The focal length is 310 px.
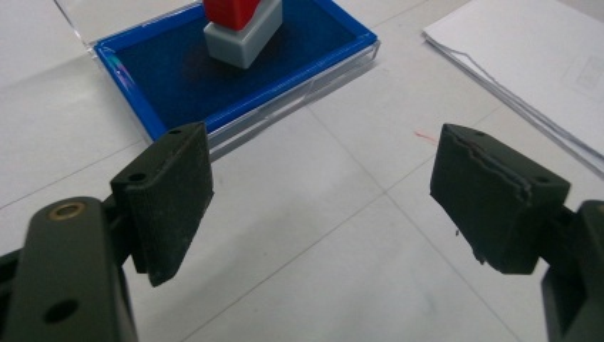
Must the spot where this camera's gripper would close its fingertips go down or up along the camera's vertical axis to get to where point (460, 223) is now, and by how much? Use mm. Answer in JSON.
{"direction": "down", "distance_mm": 20}

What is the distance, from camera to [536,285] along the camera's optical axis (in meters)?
0.132

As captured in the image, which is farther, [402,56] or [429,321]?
[402,56]

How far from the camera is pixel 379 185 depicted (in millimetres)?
150

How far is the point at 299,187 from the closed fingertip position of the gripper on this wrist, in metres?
0.042

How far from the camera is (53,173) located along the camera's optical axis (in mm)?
143

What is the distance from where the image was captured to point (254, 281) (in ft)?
0.413

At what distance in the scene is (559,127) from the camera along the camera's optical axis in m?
0.165

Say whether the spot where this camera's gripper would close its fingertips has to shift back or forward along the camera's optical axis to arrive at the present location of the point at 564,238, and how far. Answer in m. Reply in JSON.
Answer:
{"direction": "back", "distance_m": 0.042}

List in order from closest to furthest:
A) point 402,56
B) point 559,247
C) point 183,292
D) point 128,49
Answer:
point 559,247 → point 183,292 → point 128,49 → point 402,56

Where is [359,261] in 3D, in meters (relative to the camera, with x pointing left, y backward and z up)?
(-0.025, -0.132, -0.039)

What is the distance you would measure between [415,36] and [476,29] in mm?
41

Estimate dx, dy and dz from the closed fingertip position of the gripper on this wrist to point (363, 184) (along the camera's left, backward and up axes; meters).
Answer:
(-0.025, -0.042, -0.011)

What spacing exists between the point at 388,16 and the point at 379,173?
0.123 metres

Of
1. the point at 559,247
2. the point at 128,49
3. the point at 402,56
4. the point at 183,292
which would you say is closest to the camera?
the point at 559,247

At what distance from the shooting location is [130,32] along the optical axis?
16.5 centimetres

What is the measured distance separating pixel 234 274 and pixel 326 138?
80 millimetres

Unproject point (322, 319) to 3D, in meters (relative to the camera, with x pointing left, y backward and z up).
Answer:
(-0.008, -0.120, -0.058)

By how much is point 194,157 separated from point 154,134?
0.195ft

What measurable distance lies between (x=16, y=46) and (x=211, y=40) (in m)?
0.125

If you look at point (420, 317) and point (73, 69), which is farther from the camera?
point (73, 69)

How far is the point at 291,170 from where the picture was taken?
151mm

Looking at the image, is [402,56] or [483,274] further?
[402,56]

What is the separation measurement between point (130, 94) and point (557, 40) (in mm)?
260

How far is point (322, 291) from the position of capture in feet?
0.412

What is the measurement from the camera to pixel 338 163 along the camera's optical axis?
0.155 m

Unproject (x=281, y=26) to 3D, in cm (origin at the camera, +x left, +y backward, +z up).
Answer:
(1.2, -18.0, 8.4)
